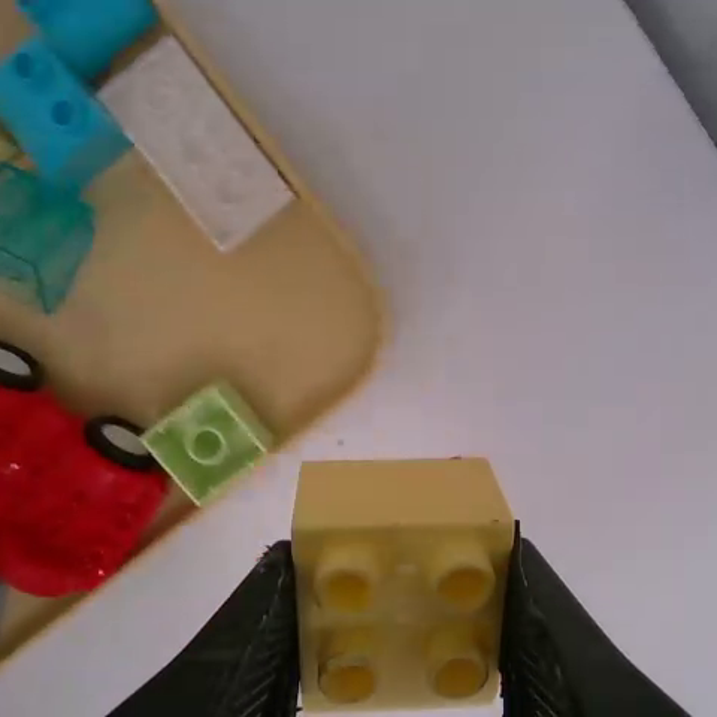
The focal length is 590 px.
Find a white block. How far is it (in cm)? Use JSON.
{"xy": [162, 100], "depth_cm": 19.3}
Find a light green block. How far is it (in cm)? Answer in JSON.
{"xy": [205, 441], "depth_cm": 20.4}
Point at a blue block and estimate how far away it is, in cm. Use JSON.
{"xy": [63, 127], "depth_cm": 17.5}
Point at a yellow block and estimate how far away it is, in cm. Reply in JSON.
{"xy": [401, 541], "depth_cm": 8.4}
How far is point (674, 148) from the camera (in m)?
0.223
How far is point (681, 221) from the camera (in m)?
0.227
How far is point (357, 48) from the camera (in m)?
0.208
